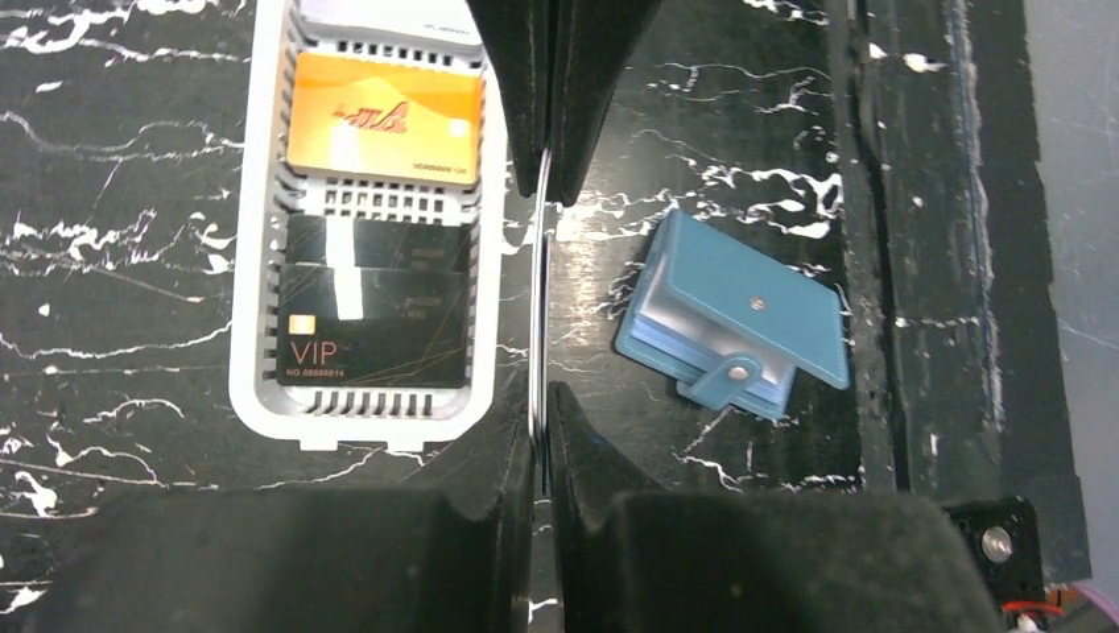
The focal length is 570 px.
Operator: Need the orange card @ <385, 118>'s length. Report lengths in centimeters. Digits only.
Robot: 8.6
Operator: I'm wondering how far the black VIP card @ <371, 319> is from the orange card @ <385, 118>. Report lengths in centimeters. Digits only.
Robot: 9.6
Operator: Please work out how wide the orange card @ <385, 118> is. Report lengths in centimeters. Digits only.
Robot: 5.4
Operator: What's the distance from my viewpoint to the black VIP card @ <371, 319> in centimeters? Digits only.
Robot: 26.8
